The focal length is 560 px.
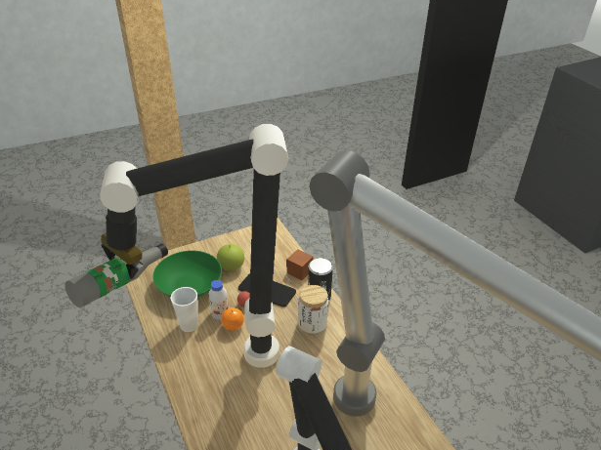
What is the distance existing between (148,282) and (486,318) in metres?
1.814

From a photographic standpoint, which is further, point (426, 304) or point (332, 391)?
point (426, 304)

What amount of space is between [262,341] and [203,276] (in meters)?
0.368

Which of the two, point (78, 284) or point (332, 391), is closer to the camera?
point (78, 284)

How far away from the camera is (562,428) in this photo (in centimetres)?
231.1

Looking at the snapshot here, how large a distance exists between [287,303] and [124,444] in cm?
115.8

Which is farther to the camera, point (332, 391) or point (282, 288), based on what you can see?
point (282, 288)

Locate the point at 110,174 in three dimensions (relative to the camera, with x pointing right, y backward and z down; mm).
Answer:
(-353, -1046, -94)

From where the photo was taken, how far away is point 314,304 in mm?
1410

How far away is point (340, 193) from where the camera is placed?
944 millimetres

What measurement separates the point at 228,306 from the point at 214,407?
12.87 inches

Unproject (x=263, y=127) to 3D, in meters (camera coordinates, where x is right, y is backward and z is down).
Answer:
(-0.069, -1.053, -0.181)

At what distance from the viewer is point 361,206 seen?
37.40 inches

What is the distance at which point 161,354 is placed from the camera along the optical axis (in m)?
1.416

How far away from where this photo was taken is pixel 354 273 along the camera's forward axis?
1.059 m

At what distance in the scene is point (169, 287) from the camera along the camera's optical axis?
1.597 m

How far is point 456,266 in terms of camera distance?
91.1 centimetres
